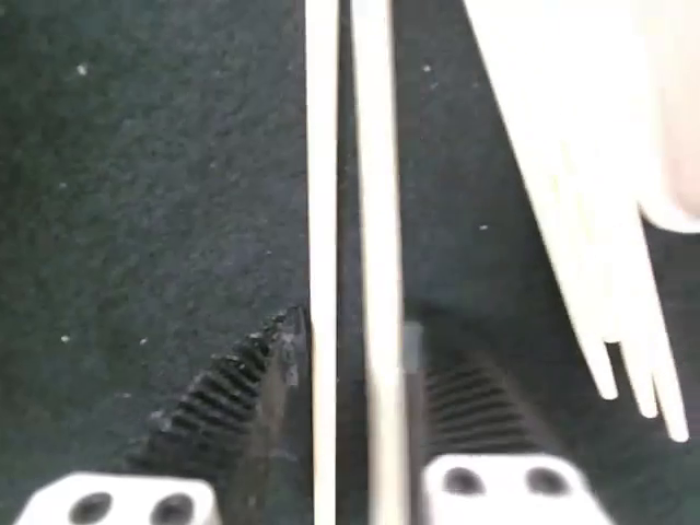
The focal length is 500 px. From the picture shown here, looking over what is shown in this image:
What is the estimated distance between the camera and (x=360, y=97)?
0.106 meters

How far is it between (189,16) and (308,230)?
50 mm

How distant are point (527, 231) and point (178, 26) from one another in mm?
88

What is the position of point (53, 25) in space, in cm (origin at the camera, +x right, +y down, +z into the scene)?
(-5.7, -4.5, 9.7)

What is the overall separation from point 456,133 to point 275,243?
48mm

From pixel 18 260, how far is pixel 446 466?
0.329 feet

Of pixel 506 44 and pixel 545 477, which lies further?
pixel 506 44

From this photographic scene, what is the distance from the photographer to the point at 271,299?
12.0cm

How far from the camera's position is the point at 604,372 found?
132mm

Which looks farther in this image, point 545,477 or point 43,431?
point 43,431

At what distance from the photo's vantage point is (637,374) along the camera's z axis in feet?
0.436

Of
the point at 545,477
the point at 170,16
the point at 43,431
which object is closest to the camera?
the point at 545,477

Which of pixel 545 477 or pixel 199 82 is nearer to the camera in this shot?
pixel 545 477

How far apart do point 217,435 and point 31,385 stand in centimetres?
6.3

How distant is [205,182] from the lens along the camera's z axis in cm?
10.9

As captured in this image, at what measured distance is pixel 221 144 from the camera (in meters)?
0.107

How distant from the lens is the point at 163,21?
99 millimetres

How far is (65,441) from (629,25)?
16.3 centimetres

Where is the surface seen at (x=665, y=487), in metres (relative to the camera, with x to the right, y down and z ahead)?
(0.095, 0.069, 0.146)

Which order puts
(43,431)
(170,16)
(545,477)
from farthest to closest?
(43,431) > (170,16) > (545,477)

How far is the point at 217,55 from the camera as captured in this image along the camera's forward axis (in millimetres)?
101

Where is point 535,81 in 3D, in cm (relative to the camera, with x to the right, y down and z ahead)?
(4.0, -3.6, 10.3)

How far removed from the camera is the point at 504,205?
0.116m
